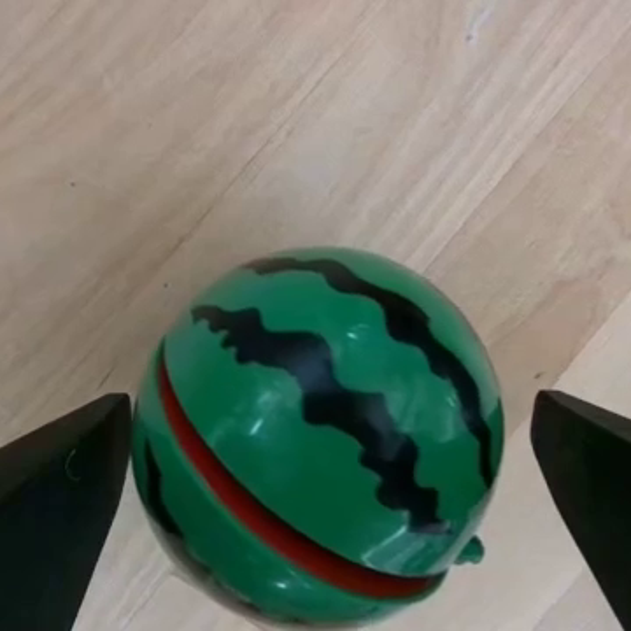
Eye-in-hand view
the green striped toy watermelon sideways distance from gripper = Left 0.5 cm.
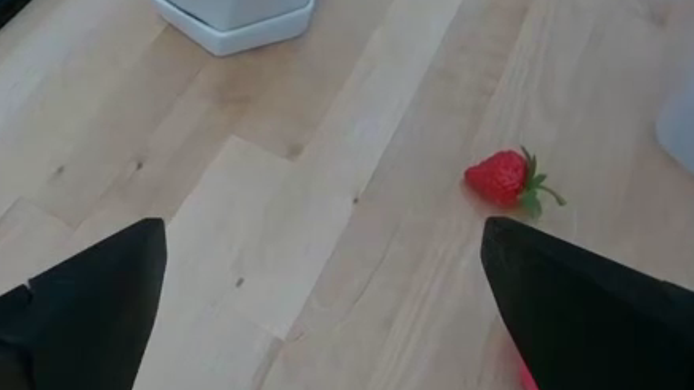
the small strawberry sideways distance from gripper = Right 11.8 cm.
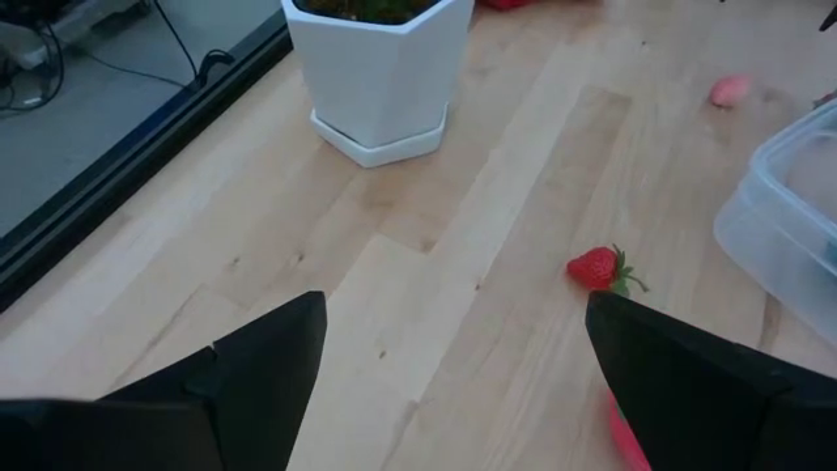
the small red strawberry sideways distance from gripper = Right 11.5 cm.
